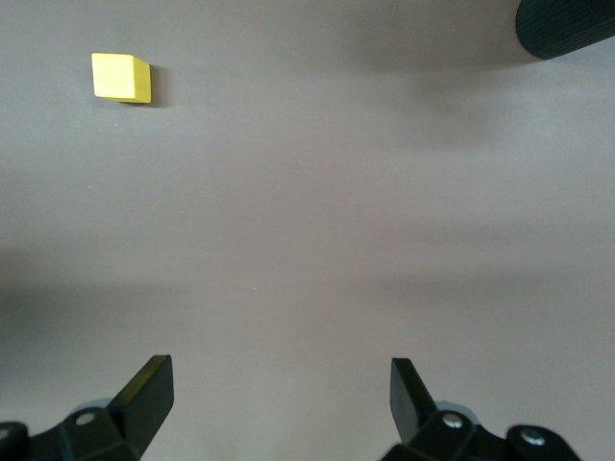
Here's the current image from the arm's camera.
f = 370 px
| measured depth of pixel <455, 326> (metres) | 0.568 |
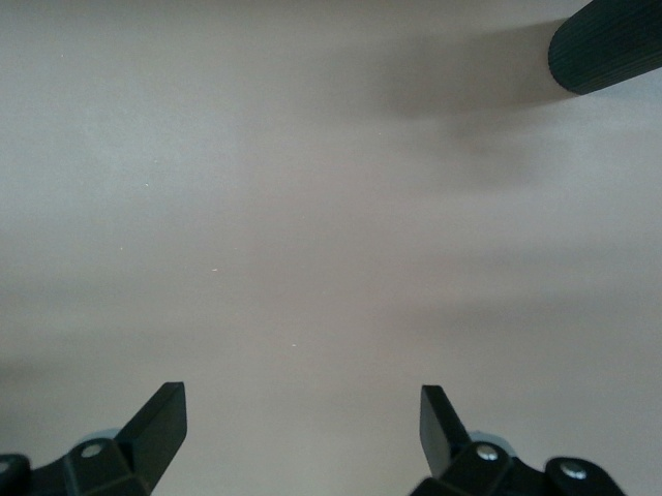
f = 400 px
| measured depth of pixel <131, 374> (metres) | 0.578 |
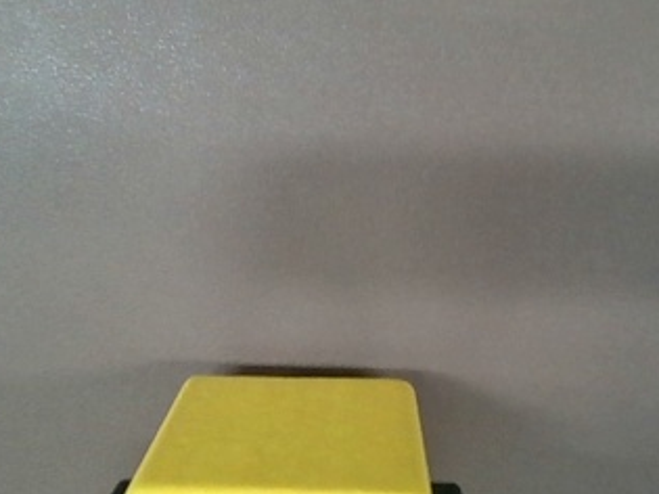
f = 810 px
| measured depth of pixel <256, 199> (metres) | 0.181 |
